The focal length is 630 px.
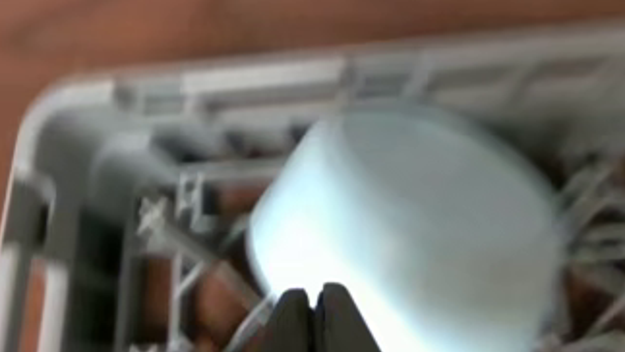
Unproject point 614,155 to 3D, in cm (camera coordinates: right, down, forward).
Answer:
(14.4, -1.0, 30.4)

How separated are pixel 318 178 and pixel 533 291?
0.081 meters

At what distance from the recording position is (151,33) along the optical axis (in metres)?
0.379

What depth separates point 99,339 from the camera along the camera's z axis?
0.980ft

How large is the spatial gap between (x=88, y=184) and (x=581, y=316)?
0.748ft

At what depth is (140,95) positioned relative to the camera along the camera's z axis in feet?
0.839

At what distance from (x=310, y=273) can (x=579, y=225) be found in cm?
14.2

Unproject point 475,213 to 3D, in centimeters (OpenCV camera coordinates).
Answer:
(5.6, 1.3, 22.0)

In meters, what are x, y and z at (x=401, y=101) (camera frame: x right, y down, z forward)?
(0.036, -0.030, 0.253)

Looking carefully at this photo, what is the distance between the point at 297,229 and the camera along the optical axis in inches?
8.55

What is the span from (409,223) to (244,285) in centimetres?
12.5

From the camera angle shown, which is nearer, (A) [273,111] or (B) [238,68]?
(B) [238,68]

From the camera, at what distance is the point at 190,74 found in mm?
247

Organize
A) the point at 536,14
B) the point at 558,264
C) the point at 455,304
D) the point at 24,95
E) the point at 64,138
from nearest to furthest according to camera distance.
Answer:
the point at 455,304, the point at 558,264, the point at 64,138, the point at 536,14, the point at 24,95

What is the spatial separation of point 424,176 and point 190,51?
199 millimetres

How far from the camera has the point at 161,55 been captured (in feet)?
1.222

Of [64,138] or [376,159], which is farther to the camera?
[64,138]

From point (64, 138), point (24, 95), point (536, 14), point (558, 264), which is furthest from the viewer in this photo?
point (24, 95)

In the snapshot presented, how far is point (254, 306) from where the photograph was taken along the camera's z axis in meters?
0.308

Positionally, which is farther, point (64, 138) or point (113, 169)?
point (113, 169)

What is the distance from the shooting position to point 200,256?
0.269 metres

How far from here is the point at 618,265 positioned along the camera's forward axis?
28.7 centimetres

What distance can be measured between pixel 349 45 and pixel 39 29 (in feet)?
0.663
